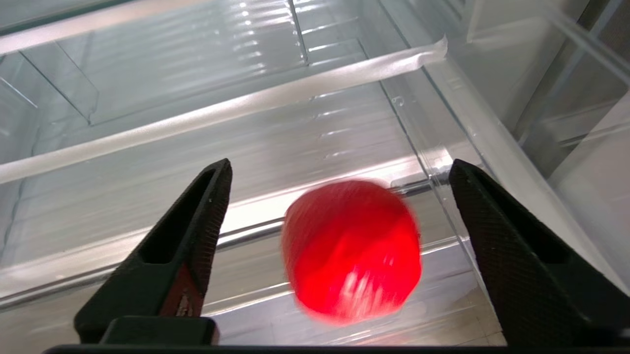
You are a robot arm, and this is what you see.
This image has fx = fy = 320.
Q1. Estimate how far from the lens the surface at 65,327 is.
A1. 0.288 m

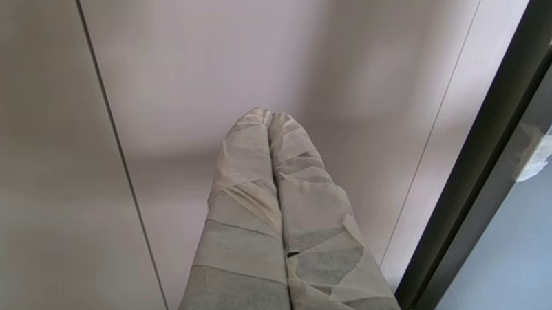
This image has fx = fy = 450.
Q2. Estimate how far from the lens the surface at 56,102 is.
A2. 0.527 m

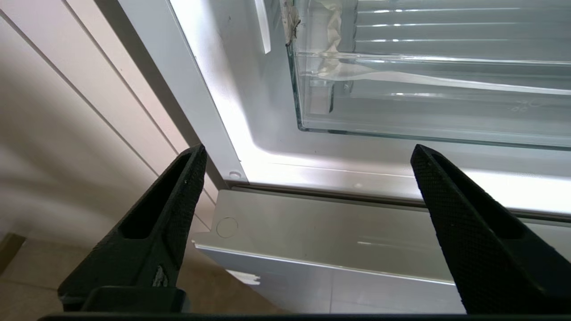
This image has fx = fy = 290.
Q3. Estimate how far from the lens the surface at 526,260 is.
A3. 0.070 m

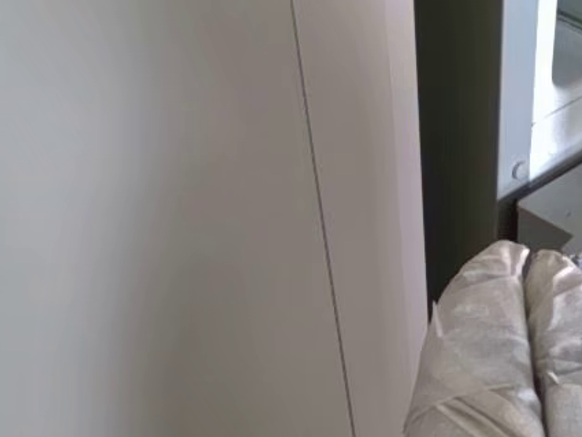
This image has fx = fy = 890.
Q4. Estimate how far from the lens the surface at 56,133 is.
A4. 0.369 m

